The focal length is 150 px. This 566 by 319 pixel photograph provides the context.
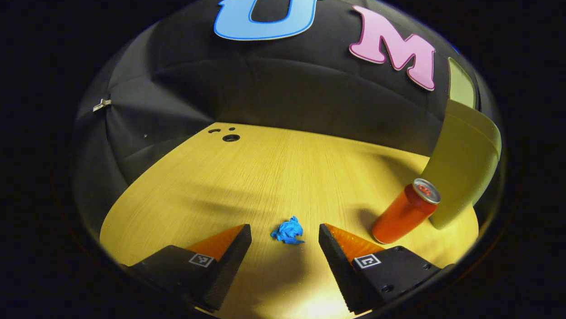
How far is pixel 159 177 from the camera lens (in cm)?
23.1

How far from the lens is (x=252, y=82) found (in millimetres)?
378

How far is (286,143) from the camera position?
1.378 feet

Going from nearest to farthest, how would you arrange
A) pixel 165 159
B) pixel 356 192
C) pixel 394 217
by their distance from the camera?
pixel 394 217, pixel 356 192, pixel 165 159

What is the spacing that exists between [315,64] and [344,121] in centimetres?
23.0

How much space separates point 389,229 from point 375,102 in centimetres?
41.0

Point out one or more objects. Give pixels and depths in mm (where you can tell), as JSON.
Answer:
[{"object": "crumpled paper", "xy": [288, 230], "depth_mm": 168}, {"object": "pop can", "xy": [405, 211]}]

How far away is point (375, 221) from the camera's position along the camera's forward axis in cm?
18.6

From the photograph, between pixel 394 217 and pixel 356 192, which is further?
pixel 356 192

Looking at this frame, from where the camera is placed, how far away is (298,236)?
172 millimetres

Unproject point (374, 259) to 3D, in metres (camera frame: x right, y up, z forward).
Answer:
(0.060, -0.073, 0.058)

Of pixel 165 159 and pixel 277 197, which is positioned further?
pixel 165 159

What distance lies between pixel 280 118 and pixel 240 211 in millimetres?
374

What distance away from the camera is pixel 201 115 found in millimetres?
480

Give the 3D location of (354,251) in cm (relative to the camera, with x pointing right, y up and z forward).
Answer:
(5.5, -7.9, 8.0)

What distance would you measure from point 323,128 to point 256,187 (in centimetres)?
34.6

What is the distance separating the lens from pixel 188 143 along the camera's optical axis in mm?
376

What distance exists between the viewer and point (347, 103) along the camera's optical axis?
388 mm
